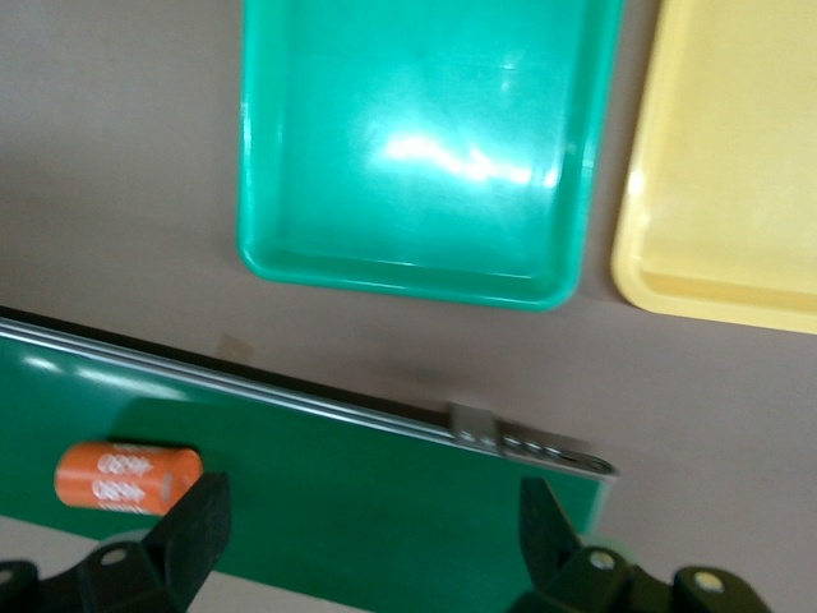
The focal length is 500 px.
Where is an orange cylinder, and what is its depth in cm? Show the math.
Location: (123, 478)
Endpoints: (125, 511), (131, 445)
Apparent span = √((131 − 125)² + (511 − 445)²) = 66 px
True span ≈ 4.4 cm
Distance from the camera = focal length × true span ÷ apparent span = 500 × 4.4 ÷ 66 = 33.3 cm
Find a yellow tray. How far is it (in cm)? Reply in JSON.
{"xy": [716, 242], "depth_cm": 35.9}
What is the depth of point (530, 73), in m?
0.348
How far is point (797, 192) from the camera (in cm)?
34.6
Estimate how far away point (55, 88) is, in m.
0.382
